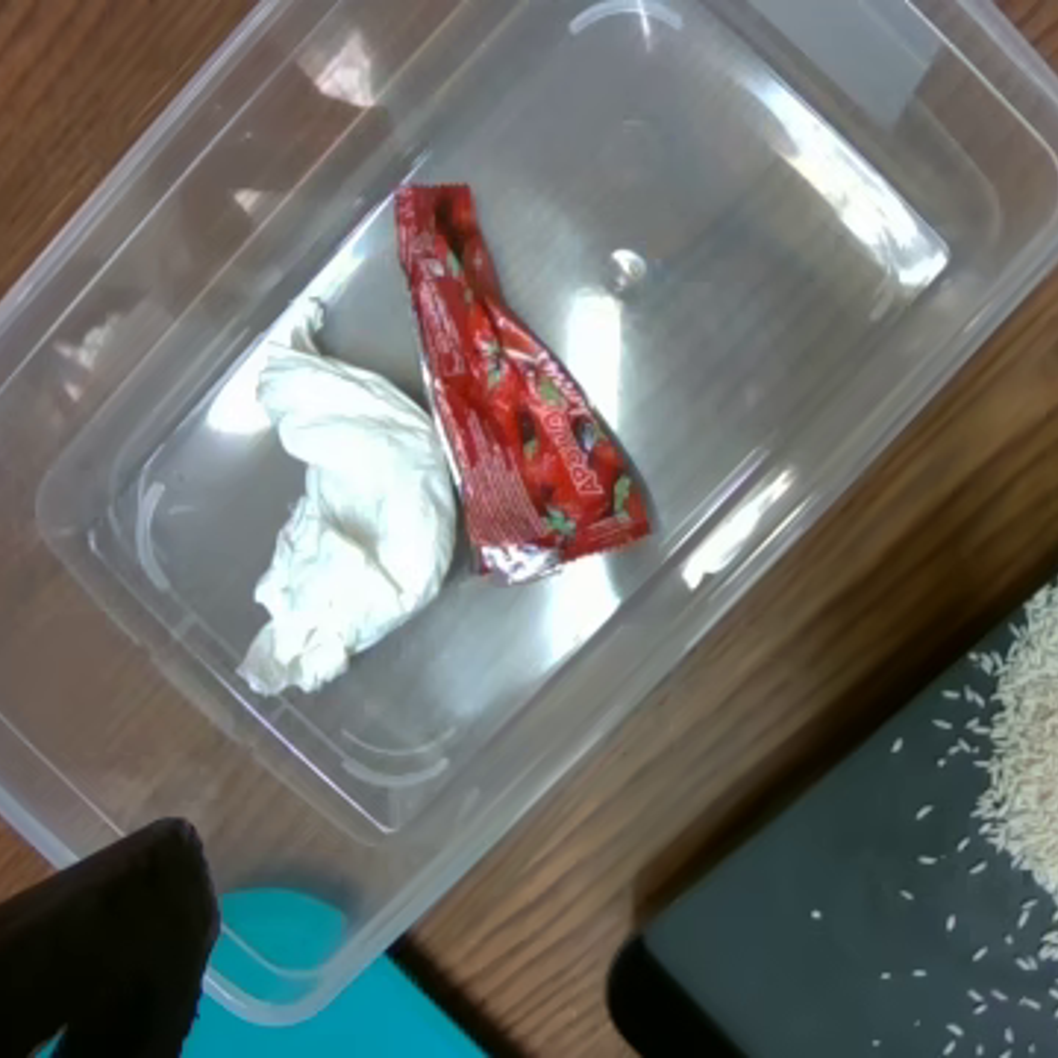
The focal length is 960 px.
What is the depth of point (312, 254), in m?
0.334
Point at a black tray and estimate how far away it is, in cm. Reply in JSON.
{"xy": [745, 974], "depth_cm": 35.4}
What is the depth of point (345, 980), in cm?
25.1
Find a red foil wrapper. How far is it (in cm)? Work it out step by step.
Position in the image: (542, 471)
Edges: (435, 189), (572, 558)
Size in the image = √((572 - 435)² + (558 - 189)²) = 394 px
Real size ≈ 12.8 cm
Distance = focal length · real size / size in the image = 960 · 12.8 / 394 = 31.2 cm
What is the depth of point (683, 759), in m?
0.349
